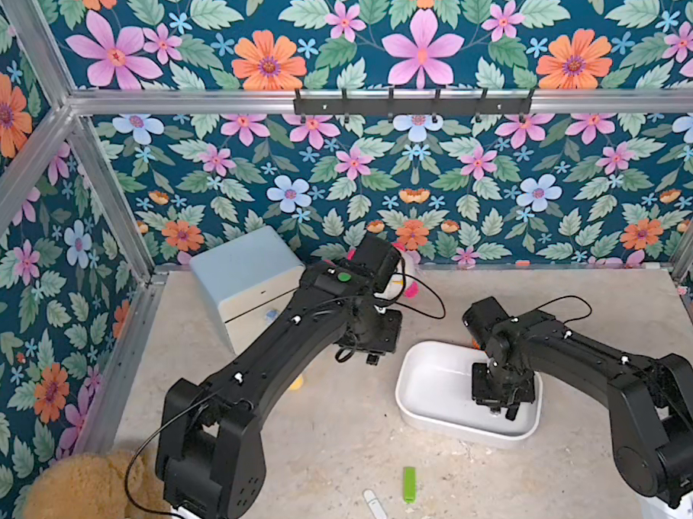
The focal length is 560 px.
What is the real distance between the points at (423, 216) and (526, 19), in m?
0.418
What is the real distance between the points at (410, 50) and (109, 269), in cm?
73.5
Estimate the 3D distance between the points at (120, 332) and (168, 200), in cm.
29.6
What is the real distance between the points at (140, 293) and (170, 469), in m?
0.802
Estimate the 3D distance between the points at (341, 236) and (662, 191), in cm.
66.3
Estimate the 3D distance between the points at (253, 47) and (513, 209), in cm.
58.4
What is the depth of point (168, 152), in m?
1.044
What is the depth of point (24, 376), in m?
0.883
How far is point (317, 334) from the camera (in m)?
0.613
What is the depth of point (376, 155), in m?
1.062
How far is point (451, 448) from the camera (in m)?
0.959
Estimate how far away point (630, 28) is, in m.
0.874
